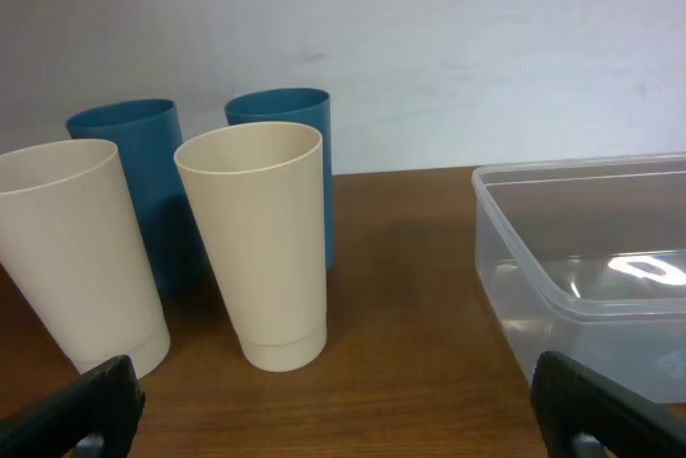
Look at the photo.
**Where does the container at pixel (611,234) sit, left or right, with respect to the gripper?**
right

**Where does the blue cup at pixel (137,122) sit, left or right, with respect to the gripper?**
left

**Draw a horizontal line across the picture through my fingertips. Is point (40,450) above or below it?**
below

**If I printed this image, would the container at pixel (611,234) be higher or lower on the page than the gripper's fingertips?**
higher

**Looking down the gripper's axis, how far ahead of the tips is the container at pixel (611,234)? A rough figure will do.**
27 cm

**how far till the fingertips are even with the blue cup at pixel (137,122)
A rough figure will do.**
26 cm

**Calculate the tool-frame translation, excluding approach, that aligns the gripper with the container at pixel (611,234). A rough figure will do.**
25 cm right, then 10 cm down

